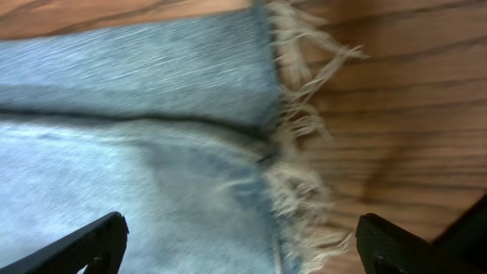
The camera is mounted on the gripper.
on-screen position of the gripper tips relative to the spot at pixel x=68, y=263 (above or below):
above
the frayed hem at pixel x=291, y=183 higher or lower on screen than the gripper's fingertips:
higher
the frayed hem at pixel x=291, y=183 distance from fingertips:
0.029 m
